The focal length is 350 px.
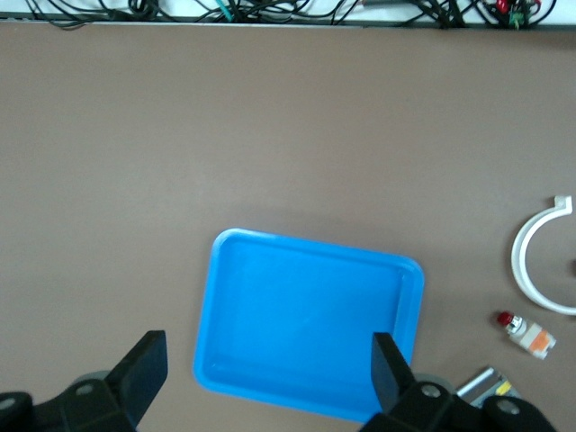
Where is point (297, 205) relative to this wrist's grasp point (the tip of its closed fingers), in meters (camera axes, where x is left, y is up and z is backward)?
(-0.021, 0.086, -0.415)

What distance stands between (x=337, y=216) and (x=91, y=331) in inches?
18.39

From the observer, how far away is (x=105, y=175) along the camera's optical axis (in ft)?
1.973

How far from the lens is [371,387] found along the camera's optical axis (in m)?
0.564

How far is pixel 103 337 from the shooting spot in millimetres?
598

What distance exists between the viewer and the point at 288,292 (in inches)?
22.69

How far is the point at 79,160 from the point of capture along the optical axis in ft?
1.984

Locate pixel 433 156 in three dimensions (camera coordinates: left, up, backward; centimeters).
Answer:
(-23.2, 10.4, -56.6)

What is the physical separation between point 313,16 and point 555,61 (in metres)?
0.397

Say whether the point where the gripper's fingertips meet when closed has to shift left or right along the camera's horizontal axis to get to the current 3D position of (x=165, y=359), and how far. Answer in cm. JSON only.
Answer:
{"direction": "left", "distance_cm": 4.5}

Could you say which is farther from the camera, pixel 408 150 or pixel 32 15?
pixel 32 15

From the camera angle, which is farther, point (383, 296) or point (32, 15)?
point (32, 15)

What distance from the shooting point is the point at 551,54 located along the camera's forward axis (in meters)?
0.555

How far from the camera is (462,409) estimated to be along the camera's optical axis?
10.3 centimetres

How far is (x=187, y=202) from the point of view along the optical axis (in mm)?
591

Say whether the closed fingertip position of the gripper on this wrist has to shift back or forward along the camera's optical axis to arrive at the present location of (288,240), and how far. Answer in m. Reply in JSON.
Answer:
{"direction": "forward", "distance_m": 0.387}

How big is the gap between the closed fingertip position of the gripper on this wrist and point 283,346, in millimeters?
437

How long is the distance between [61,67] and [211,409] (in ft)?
2.120

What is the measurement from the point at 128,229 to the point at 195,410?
0.330m

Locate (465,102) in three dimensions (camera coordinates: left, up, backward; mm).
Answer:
(-284, 191, -563)

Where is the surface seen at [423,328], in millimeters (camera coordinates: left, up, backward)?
(-215, -175, -563)

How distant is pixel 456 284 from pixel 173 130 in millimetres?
536

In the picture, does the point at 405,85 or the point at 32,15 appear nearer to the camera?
the point at 405,85

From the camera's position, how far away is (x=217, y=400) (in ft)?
1.914

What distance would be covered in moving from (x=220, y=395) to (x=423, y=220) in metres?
0.446
